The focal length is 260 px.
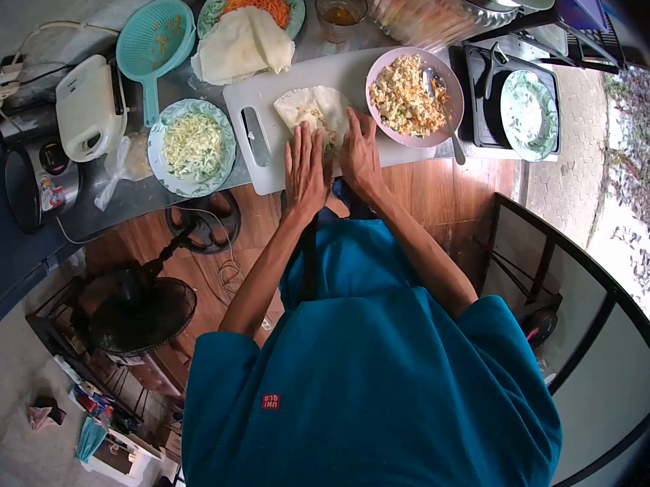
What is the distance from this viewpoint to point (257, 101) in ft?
1.450

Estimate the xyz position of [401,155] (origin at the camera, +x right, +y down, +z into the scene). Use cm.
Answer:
(16.0, -17.9, 49.5)

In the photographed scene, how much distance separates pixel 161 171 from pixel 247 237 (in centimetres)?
98.3

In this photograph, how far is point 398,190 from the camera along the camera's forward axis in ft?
4.311

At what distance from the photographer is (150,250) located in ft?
4.833

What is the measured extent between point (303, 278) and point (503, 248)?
143.0cm

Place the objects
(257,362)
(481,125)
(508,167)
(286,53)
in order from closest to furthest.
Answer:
(257,362) < (286,53) < (481,125) < (508,167)

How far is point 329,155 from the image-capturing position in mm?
485

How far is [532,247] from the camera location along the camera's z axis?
3.711ft

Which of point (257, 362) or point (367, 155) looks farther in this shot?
point (367, 155)

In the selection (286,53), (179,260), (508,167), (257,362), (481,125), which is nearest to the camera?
(257,362)

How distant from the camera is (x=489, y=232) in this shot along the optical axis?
1.383 meters

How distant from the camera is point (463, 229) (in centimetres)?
144.4

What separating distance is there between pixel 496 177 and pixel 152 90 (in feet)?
5.353

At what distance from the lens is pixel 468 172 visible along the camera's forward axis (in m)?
1.245

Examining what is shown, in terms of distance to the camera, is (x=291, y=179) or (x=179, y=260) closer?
(x=291, y=179)

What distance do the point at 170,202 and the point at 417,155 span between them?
59.1 centimetres

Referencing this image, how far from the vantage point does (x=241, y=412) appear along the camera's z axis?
22.4 cm

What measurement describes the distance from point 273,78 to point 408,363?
0.509 metres

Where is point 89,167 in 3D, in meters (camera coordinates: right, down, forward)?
(-0.642, -0.218, 0.465)

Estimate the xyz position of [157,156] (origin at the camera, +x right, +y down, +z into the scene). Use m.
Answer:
(-0.366, -0.199, 0.463)

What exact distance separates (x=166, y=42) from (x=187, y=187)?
13.72 inches

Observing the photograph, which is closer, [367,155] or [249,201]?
[367,155]
